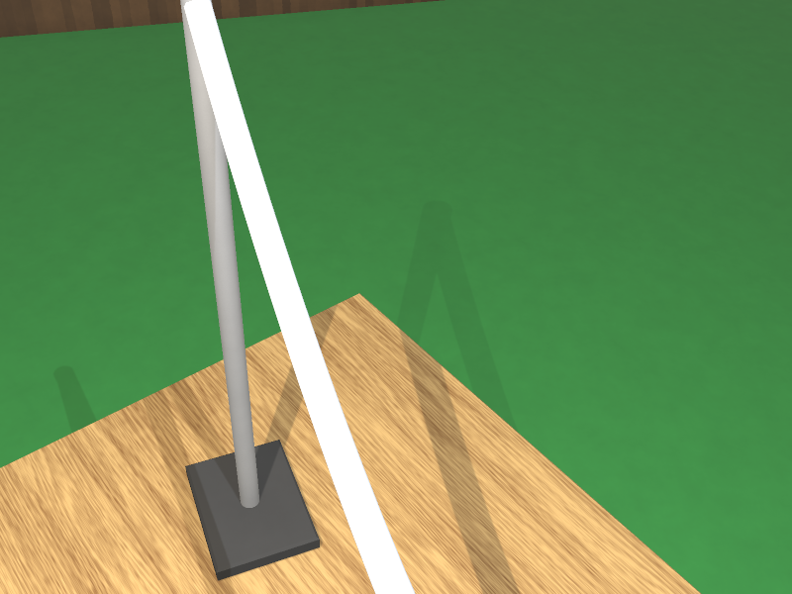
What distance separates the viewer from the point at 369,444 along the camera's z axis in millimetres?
772

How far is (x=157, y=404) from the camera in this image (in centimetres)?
79.5

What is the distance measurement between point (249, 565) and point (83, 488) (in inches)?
6.38

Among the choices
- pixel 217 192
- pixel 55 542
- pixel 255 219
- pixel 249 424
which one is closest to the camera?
pixel 255 219

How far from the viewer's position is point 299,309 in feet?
1.26

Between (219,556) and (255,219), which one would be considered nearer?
(255,219)

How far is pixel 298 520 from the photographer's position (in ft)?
2.27

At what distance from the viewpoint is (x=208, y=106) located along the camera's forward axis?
46.5 cm

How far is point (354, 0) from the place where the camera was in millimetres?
3280

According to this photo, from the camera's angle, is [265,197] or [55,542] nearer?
[265,197]

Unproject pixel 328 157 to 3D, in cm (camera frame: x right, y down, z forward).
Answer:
(-19.3, -39.6, 252.3)

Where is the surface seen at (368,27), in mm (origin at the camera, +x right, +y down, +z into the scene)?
(-98, -969, 3179)

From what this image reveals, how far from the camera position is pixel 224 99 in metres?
0.42

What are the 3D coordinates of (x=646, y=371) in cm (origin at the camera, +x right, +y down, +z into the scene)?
(54.9, 16.4, 193.7)

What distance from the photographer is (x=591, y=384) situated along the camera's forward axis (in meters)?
1.90

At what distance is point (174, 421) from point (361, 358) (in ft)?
0.60

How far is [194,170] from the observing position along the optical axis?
2444mm

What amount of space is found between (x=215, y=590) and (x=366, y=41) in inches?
105.37

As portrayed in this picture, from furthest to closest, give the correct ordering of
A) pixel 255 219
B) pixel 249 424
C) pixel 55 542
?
pixel 55 542, pixel 249 424, pixel 255 219

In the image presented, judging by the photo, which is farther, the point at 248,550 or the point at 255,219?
the point at 248,550

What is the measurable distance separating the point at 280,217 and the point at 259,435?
61.88 inches

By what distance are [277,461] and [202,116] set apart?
35.3 cm

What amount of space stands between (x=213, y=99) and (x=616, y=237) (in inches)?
78.57
